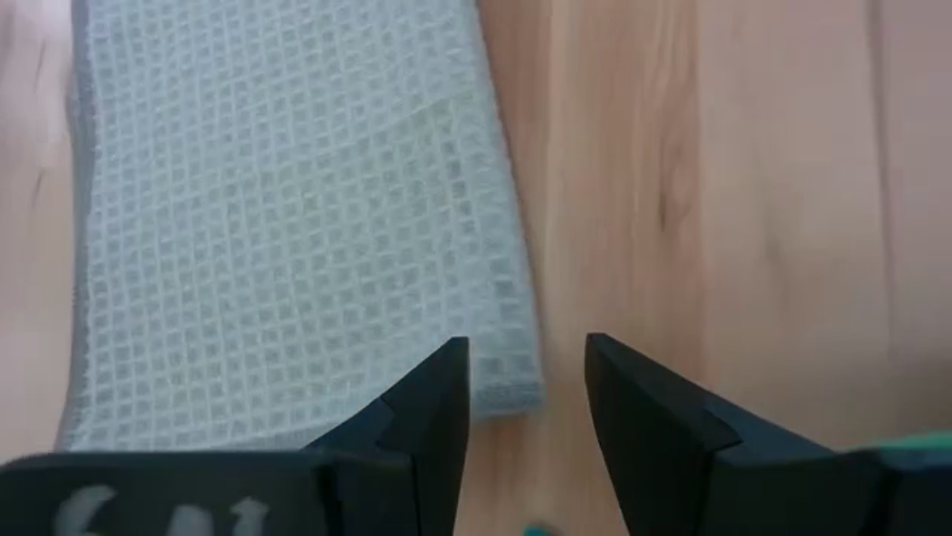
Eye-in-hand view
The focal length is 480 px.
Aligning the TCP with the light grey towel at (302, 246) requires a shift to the left.
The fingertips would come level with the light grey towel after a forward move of 6.2 cm.
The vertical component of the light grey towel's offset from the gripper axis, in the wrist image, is 0.7 cm up.
